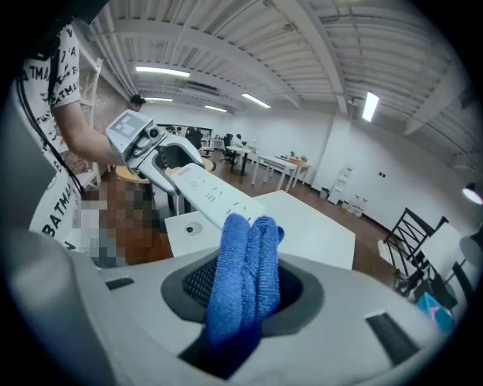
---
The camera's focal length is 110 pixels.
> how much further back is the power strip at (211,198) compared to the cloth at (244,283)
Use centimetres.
8.1 cm
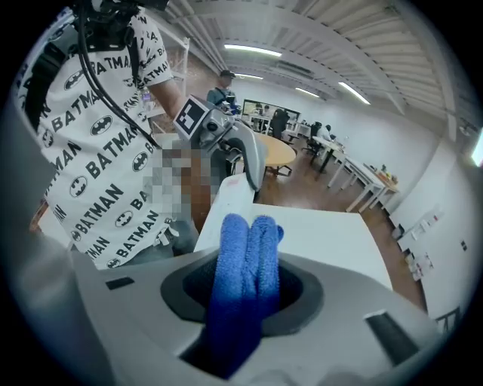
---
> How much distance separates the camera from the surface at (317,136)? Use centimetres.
305.7 cm
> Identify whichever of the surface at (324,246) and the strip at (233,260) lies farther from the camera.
the surface at (324,246)
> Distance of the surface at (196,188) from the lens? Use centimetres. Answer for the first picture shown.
15.3 cm
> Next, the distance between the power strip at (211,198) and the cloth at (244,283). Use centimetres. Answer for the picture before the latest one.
10.1 cm
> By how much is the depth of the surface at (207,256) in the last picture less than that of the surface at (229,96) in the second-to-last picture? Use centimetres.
410.0 cm
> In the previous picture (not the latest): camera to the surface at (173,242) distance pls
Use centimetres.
32.3 cm
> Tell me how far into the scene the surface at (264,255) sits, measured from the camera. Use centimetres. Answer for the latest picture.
6.9 cm
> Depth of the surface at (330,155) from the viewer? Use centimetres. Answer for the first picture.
277.4 cm
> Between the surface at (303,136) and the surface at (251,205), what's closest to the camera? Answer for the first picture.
the surface at (251,205)
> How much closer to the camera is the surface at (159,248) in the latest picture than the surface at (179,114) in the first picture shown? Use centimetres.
421.5 cm
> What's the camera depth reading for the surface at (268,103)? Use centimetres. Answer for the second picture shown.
461.9 cm
